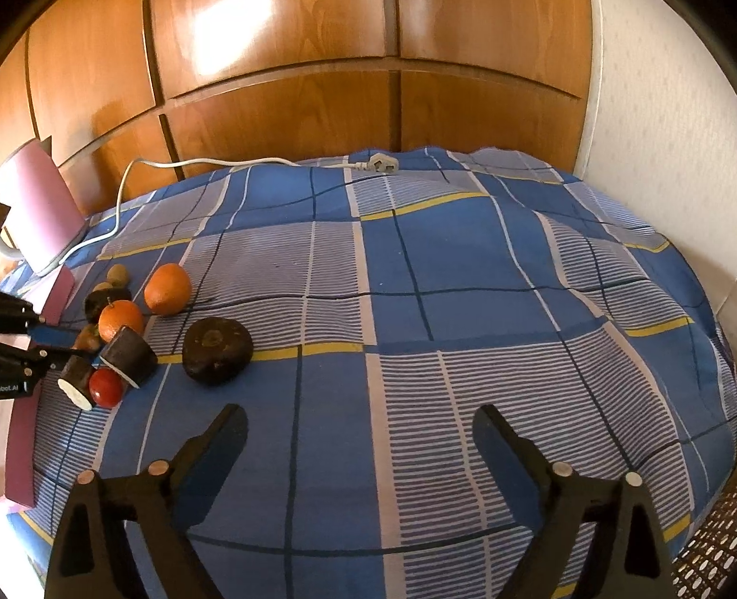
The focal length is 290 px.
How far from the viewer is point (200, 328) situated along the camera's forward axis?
0.498ft

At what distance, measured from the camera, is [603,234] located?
0.921 ft

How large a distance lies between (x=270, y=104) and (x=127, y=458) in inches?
18.87

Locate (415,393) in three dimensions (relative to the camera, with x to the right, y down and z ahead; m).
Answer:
(0.025, 0.048, 0.145)

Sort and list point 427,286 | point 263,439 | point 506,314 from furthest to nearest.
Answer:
point 427,286
point 506,314
point 263,439

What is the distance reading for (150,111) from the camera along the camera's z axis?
0.33 metres

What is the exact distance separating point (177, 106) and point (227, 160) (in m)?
0.15

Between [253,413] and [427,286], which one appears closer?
[253,413]

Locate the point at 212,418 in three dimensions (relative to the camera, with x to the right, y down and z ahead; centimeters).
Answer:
(-8.4, 6.3, 13.2)

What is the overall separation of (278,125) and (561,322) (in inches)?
18.25

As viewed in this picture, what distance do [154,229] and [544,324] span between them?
1.413 ft

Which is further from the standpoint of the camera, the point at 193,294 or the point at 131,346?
the point at 193,294

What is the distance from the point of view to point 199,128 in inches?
14.69

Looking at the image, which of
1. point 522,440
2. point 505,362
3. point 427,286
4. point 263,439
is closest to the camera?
point 522,440

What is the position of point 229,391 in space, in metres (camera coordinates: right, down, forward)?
(-0.078, 0.050, 0.145)

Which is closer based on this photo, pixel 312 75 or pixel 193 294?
pixel 193 294

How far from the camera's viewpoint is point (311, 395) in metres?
0.14

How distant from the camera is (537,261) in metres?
0.22

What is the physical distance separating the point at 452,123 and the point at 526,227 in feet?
0.98

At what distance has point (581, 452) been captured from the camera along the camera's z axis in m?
0.11

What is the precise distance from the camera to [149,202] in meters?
0.37

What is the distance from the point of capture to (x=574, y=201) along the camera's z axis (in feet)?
1.09

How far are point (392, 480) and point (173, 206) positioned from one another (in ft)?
1.41
